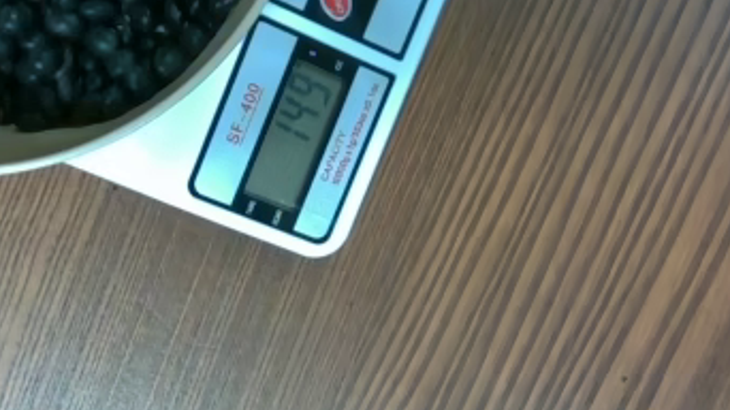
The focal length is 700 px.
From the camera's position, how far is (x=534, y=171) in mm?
286

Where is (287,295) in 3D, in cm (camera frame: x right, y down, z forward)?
(-3.1, 3.6, 27.4)

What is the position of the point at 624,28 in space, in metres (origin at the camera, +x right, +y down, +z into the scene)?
(0.101, -0.069, 0.286)

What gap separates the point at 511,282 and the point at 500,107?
7.1 centimetres

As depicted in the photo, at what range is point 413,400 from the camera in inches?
11.31

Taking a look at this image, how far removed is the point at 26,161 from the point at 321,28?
0.125 metres

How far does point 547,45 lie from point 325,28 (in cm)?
9.1

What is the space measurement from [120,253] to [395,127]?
0.387 ft

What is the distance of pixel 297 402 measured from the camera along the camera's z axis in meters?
0.279

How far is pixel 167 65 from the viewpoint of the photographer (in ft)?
0.631

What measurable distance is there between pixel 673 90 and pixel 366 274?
0.469 feet

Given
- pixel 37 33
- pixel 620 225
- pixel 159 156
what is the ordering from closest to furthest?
1. pixel 37 33
2. pixel 159 156
3. pixel 620 225

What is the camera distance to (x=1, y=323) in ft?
0.837

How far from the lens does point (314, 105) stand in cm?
25.2

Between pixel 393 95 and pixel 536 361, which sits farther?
pixel 536 361

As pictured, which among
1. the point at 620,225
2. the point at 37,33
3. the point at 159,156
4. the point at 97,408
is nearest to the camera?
the point at 37,33

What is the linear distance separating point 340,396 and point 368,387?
1.2 cm

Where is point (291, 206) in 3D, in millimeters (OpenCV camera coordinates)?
(-28, 0, 255)

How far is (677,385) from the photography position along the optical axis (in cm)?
30.6

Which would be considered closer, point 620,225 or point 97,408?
point 97,408

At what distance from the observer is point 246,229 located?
0.253 m

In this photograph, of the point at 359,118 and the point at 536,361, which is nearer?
the point at 359,118

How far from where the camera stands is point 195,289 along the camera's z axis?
10.52 inches
